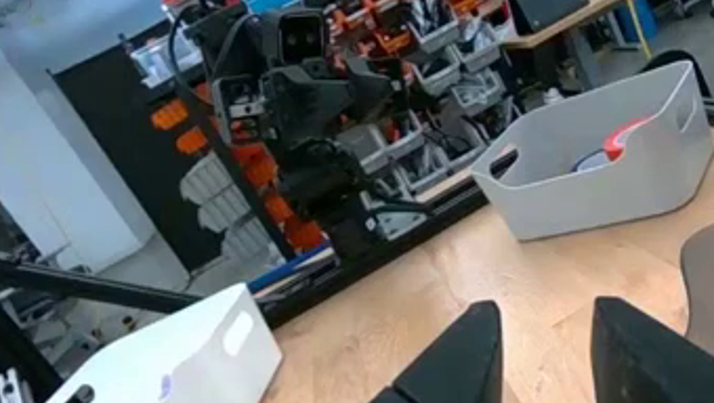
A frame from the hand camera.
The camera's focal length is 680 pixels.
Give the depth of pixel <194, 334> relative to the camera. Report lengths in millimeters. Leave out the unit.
707
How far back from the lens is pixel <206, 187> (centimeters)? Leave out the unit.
290.2
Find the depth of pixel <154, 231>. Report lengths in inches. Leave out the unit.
206.9
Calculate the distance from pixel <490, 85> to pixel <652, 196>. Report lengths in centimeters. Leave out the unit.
190.4
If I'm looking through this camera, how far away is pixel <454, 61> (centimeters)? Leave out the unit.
233.3
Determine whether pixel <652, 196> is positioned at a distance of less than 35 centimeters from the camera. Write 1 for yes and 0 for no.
0
